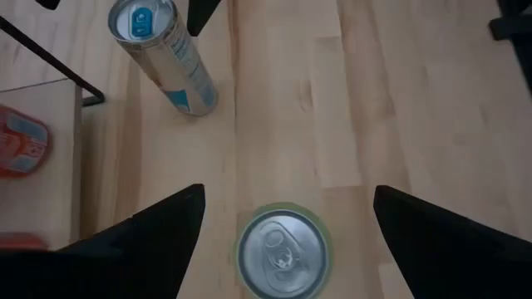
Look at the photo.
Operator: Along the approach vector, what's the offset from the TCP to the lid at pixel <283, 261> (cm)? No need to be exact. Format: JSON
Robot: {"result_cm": 3}
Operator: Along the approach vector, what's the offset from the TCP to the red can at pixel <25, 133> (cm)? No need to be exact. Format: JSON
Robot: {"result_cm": 14}
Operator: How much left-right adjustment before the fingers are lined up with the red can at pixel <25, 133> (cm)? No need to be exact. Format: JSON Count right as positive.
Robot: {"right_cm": -23}
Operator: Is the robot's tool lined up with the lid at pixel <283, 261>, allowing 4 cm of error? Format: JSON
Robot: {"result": false}
